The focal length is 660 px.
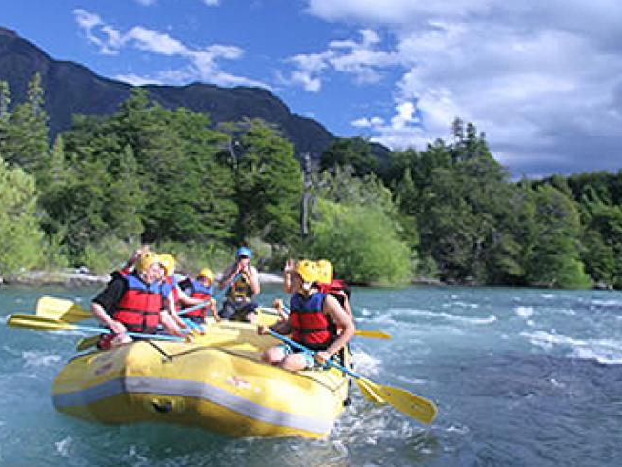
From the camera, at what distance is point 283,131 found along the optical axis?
44.2 m

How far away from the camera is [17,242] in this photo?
926 inches

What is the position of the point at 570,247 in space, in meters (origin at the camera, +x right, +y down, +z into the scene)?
(16.64, 0.89, 42.15)

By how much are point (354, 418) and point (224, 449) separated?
72.7 inches

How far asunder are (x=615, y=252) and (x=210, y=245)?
98.2 feet

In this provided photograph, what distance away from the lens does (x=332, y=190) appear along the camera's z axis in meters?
44.7

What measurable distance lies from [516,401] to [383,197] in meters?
36.2

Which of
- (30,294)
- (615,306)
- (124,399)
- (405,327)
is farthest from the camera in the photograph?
(615,306)

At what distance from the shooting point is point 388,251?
33.7 m

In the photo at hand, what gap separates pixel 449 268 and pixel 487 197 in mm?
6387

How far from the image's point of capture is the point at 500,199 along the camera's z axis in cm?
4656

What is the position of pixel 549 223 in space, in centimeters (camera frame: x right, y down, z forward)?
(1631, -69, 4496)

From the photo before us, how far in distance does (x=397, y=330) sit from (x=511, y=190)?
119 feet

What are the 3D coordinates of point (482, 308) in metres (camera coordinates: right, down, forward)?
(5.64, 2.46, 21.60)

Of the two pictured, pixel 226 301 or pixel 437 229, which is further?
pixel 437 229

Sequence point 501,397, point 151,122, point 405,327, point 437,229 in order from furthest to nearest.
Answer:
1. point 437,229
2. point 151,122
3. point 405,327
4. point 501,397

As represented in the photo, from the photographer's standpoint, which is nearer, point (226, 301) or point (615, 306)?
point (226, 301)

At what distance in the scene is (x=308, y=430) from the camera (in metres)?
5.18

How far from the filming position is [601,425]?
6.58m

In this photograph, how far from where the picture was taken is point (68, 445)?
5.29m

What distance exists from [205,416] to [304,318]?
1205mm

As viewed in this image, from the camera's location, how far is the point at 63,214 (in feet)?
103

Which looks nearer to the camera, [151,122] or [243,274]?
[243,274]
